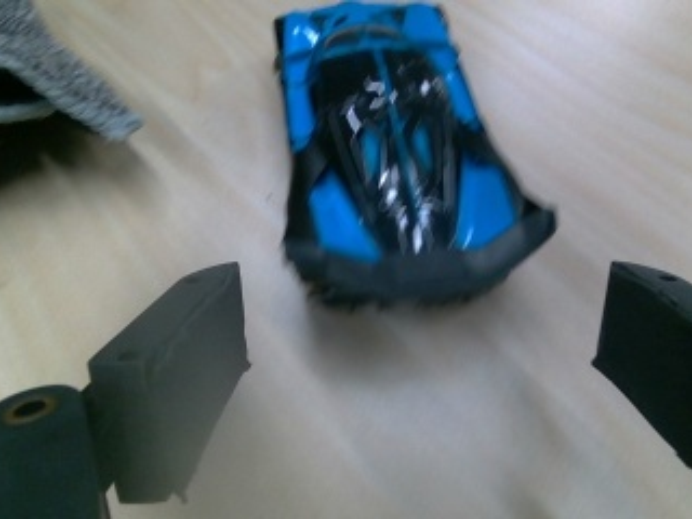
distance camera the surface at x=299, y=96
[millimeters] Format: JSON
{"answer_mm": 156}
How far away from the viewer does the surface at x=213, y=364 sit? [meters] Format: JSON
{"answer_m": 0.084}
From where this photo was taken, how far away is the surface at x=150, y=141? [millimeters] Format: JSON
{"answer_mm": 183}
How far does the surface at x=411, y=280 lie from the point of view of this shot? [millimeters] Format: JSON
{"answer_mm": 113}
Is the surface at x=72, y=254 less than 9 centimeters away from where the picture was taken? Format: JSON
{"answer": false}
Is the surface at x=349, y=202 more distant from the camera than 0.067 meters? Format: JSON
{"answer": true}
